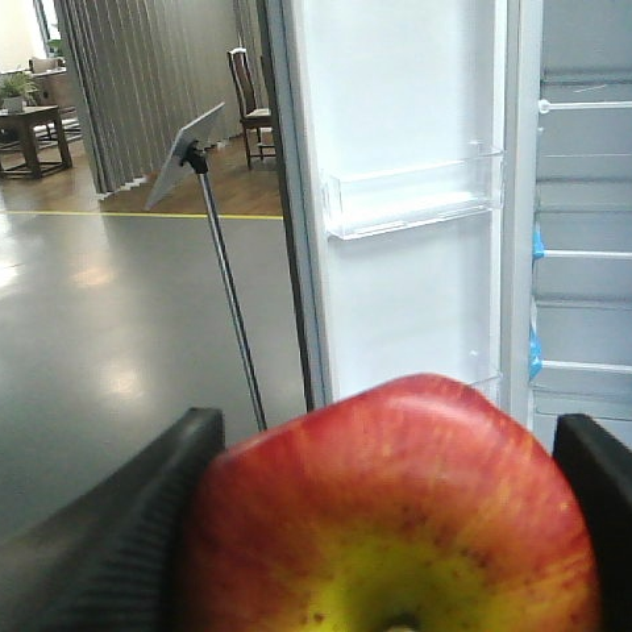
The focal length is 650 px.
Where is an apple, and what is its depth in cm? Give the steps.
Position in the image: (400, 507)
Opposite edges: (192, 503), (576, 503)
Span in pixels = 576 - 192 = 384 px
Real span: about 5.5 cm
Distance = focal length * real span / span in pixels = 650 * 5.5 / 384 = 9.3 cm
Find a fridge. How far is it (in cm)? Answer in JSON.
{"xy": [518, 171], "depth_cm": 105.8}
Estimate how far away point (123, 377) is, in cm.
273.8
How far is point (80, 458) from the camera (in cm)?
223.8
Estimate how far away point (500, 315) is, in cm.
112.6
